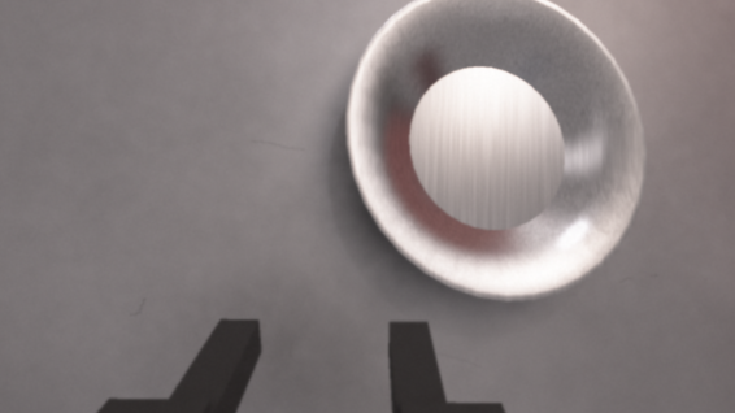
(1) Distance from the end of the fingers to the plate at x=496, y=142, please.
1: 6.0 cm
2: 27.2 cm
3: 12.8 cm
Solution: 3
(2) How far is the spot at x=281, y=9 from me, looking through this camera?
1: 12.4 cm
2: 28.2 cm
3: 18.7 cm
Solution: 3
(3) Which horizontal and vertical shift centers the end effector on the spot at x=281, y=9?
1: 2.8 cm to the right, 10.4 cm down
2: 2.8 cm to the left, 10.4 cm up
3: 2.8 cm to the left, 10.4 cm down
4: 2.8 cm to the right, 10.4 cm up
Solution: 2
(4) Distance, please: fingertips to the spot at x=709, y=308.
1: 31.5 cm
2: 21.3 cm
3: 46.5 cm
4: 14.4 cm
Solution: 2
